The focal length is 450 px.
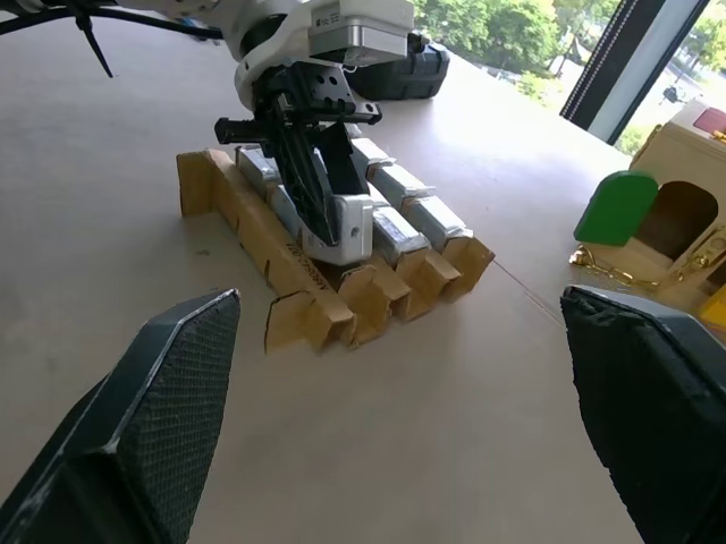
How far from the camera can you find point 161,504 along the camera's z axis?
0.063 meters

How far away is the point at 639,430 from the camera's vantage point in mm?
71

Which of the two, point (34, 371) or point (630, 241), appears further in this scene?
point (630, 241)

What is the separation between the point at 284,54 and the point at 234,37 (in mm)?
57

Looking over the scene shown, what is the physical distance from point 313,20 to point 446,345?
217 millimetres

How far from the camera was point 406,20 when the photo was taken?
0.782 feet

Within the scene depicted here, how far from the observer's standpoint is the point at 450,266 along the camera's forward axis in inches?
12.09

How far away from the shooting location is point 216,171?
1.068 feet

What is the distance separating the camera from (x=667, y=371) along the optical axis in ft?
0.213

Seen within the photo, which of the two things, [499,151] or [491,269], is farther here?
[499,151]

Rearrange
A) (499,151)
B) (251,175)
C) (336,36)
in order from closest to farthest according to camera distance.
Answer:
(336,36), (251,175), (499,151)

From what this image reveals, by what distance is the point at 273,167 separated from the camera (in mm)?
316

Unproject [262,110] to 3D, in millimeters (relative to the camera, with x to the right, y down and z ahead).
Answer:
(-60, -99, 275)

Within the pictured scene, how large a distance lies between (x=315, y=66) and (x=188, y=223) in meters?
0.160

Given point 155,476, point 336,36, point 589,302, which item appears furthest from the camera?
point 336,36

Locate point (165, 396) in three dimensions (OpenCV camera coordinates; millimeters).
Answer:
(-29, 18, 65)

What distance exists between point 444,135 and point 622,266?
280 millimetres

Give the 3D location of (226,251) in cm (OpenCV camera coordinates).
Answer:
(-10.0, -1.5, 33.7)

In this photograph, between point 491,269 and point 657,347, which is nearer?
point 657,347

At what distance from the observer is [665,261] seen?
0.365 meters

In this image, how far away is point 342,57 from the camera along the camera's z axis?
9.92 inches

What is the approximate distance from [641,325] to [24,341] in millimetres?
297
